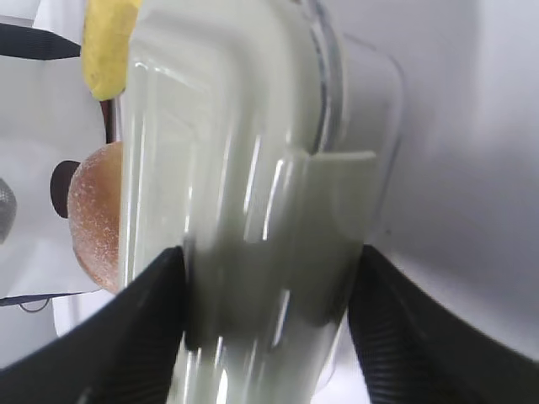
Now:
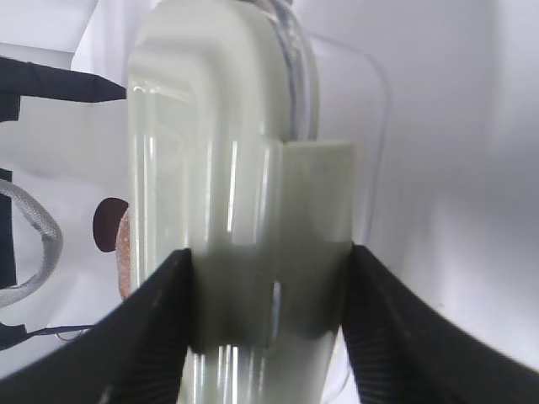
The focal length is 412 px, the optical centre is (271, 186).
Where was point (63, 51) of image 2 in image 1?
[19, 21]
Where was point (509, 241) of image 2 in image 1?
[446, 156]
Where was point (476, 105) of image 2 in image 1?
[413, 15]
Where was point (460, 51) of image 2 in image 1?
out of view
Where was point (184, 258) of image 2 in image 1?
on the gripper
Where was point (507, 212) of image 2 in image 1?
[443, 126]
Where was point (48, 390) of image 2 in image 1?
on the gripper
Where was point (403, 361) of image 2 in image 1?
on the gripper
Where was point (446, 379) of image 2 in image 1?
on the gripper
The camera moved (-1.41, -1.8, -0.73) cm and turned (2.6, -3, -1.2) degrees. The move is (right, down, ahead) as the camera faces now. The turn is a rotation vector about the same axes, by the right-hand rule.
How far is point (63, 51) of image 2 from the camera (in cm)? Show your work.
In image 1: (19, 21)
Lens distortion: small
With the camera's turn undone = (19, 21) rotated by (-2.6, 3, 1.2) degrees = (55, 42)
Shift in y = 42 - 51 = -9 px, too small to triangulate
Depth: about 87.0 cm
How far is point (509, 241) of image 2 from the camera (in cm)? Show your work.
In image 1: (446, 156)
Lens distortion: small
With the camera's turn undone = (446, 156) rotated by (-2.6, 3, 1.2) degrees = (472, 178)
Shift in y = 178 - 241 = -63 px
Pixels from centre = 178 - 186 = -8 px
Depth = (focal length * move down - pixels from centre * move ahead) / shift = (412 * (-1.8) - (-8) * (-0.73)) / (-63) = (-741.6 - 5.84) / (-63) = -747.44 / (-63) = 11.9 cm
